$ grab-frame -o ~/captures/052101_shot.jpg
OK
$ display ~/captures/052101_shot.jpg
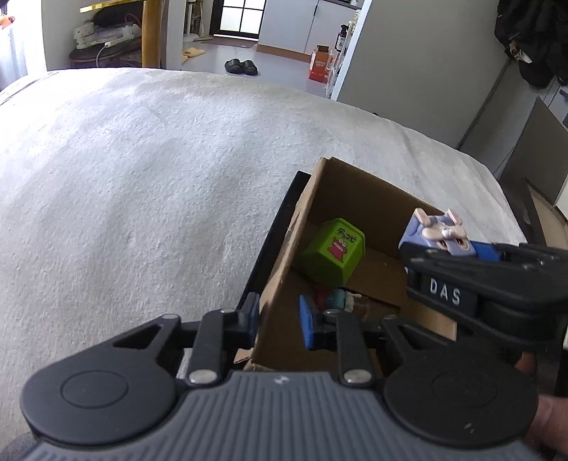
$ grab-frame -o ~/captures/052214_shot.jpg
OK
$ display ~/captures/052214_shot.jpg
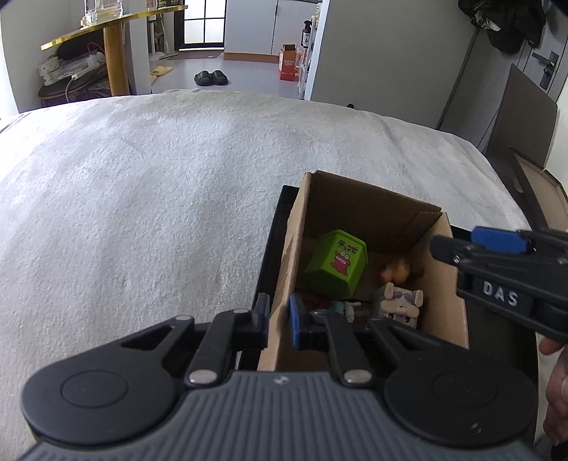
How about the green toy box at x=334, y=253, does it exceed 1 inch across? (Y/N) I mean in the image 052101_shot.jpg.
Y
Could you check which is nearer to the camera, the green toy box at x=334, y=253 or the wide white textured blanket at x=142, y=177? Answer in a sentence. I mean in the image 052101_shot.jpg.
I'd say the green toy box.
